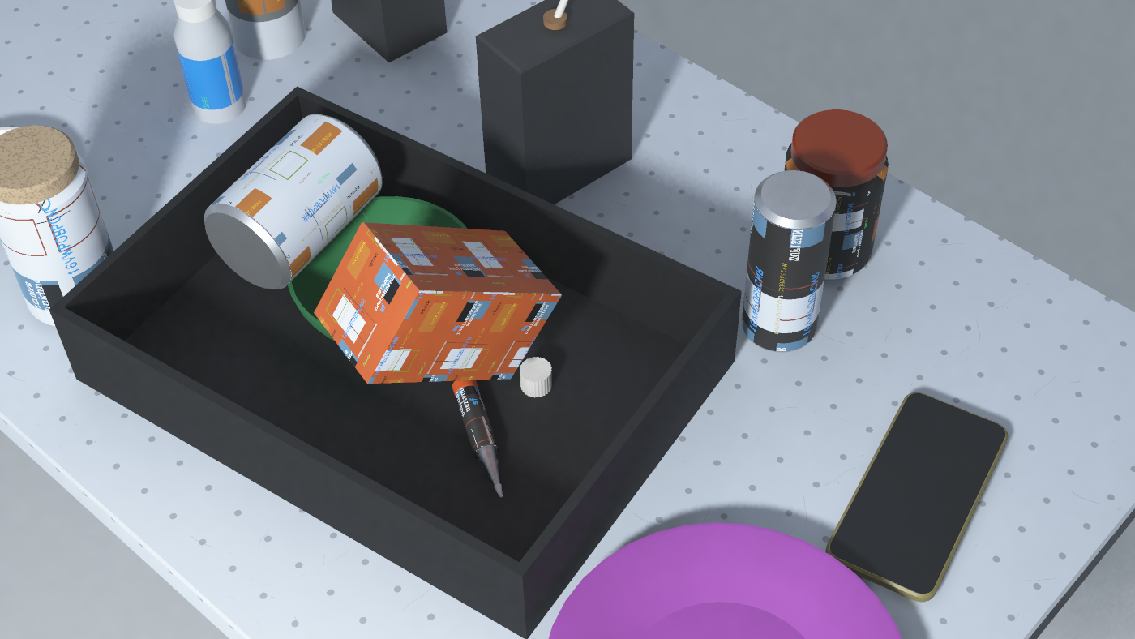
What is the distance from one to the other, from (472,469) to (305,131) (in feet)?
0.852

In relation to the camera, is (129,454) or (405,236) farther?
(129,454)

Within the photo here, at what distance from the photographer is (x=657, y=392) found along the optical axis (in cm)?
104.0

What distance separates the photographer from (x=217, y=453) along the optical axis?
3.590ft

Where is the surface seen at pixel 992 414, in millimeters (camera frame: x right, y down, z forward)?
(289, 65, 1118)

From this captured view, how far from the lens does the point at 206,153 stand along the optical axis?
129.4cm

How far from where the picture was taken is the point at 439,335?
100.8 cm

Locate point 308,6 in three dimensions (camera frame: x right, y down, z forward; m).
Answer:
(-0.222, -0.268, 1.409)

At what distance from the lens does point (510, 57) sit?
1.137 metres

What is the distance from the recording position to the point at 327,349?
1160 mm

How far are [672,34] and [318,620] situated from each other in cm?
190.1

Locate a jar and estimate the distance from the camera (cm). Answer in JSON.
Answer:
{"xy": [850, 177], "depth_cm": 111.6}

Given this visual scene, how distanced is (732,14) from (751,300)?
1756mm

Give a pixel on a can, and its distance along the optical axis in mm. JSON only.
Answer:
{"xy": [787, 259], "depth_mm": 1077}

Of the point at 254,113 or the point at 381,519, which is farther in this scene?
the point at 254,113

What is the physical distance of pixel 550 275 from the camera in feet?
3.924

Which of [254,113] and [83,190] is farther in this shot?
[254,113]

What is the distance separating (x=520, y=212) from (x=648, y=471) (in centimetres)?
21.2

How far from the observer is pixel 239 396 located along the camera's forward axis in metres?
1.134
